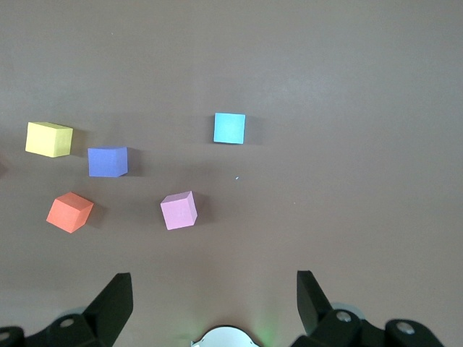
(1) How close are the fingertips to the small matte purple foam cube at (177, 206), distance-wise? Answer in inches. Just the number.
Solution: 17.3
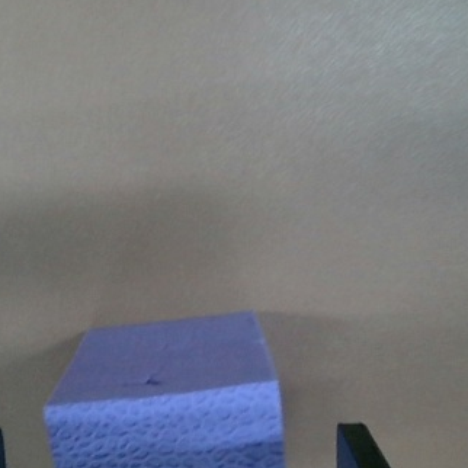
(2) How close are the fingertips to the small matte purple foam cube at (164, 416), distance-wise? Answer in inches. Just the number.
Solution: 1.1
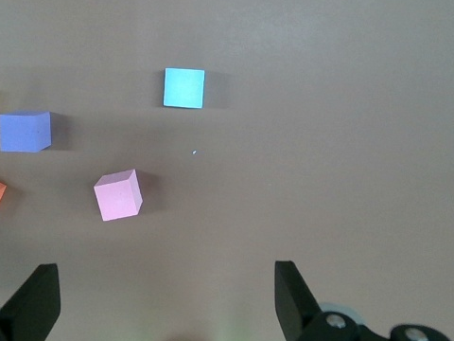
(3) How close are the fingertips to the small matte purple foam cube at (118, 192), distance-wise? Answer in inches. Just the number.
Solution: 17.3
